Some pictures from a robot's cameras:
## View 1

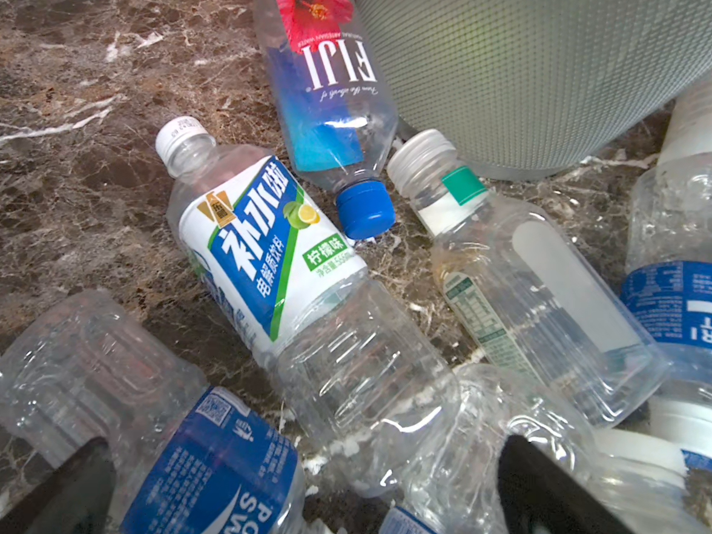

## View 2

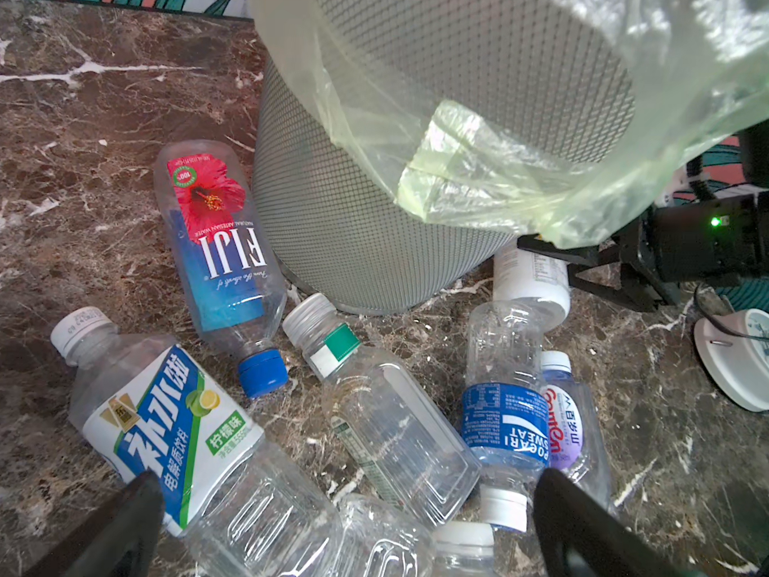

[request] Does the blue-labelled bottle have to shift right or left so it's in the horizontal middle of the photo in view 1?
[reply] right
